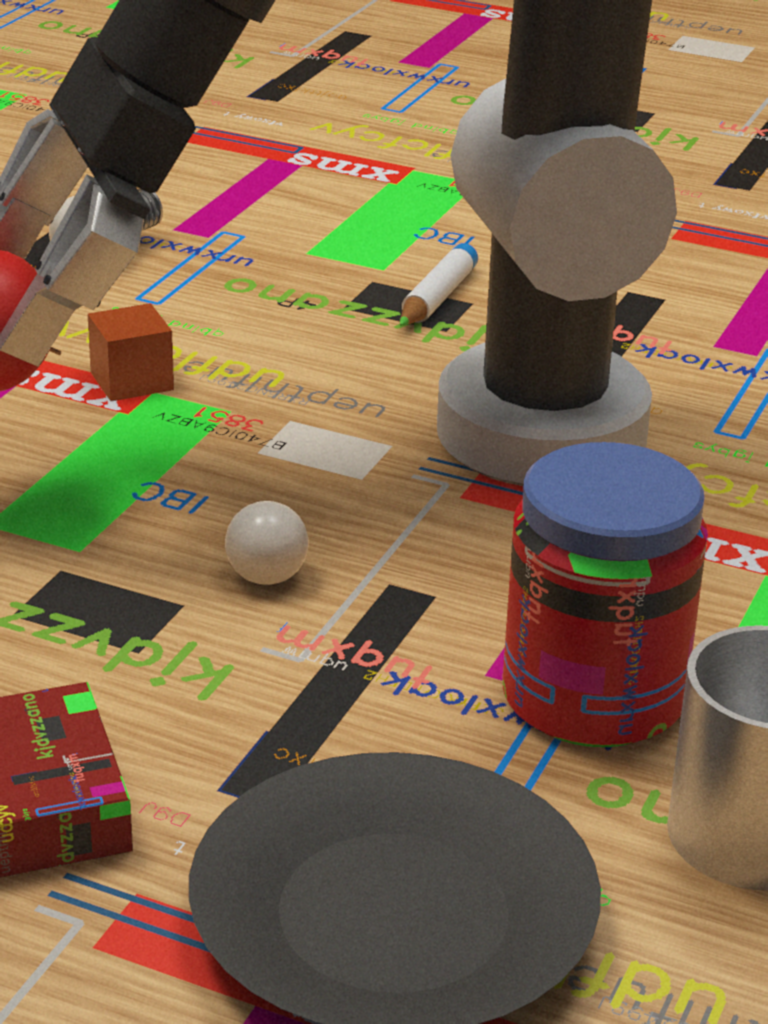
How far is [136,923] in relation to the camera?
785 millimetres

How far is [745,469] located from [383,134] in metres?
0.507

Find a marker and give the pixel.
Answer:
[438, 284]

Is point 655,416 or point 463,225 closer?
point 655,416

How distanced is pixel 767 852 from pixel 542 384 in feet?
1.097

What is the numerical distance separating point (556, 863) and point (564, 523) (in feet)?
0.448

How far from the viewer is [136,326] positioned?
1.132 m

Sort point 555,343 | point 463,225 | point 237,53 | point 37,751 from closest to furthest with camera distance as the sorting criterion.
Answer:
1. point 37,751
2. point 555,343
3. point 463,225
4. point 237,53

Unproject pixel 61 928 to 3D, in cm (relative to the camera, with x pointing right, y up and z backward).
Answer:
(-12.3, -15.9, -78.1)

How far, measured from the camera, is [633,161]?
98.7 cm

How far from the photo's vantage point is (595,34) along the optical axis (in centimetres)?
96.3

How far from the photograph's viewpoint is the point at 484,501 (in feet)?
3.462

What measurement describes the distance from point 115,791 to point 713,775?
0.767 ft

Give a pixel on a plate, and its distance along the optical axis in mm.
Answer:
[394, 891], 798 mm

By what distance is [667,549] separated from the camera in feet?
2.737

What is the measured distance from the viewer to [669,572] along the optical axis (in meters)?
0.837

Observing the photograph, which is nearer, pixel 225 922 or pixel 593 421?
pixel 225 922

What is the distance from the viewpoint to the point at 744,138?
4.917 feet

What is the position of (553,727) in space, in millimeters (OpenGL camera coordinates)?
(73, -92, -879)
